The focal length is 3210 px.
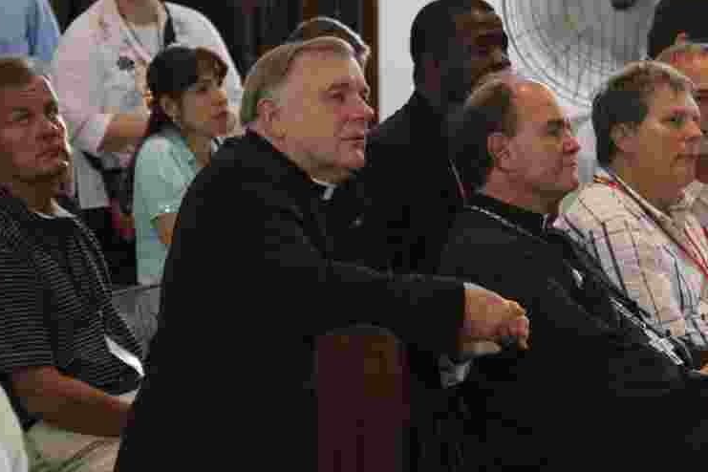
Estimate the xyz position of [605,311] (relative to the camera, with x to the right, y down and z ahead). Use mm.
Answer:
(521, 156, 6657)

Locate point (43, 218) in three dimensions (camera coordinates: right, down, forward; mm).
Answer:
(-626, -36, 6474)

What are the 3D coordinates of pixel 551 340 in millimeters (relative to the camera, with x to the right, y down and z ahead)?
(382, 202, 6193)

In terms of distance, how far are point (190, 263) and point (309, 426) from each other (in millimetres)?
353

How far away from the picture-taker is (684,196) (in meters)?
8.09

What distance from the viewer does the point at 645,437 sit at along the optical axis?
6533 mm

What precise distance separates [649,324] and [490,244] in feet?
2.84

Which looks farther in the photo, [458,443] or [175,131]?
[175,131]

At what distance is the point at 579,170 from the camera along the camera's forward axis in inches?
423

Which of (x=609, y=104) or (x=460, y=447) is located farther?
(x=609, y=104)

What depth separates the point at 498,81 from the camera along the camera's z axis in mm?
6866

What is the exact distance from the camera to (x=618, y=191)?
296 inches

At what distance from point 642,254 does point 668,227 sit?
1.49ft

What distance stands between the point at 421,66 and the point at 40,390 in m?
2.38

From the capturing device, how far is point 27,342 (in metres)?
6.17

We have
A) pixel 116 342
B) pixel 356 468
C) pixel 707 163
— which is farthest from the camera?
pixel 707 163

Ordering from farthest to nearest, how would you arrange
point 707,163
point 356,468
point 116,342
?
point 707,163
point 116,342
point 356,468

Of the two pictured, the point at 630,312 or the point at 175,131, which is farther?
the point at 175,131

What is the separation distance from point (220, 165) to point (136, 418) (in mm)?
470

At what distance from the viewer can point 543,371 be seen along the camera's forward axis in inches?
246

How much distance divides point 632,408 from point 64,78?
3307 millimetres

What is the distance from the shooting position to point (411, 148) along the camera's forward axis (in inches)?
305

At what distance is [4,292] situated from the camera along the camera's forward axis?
615cm
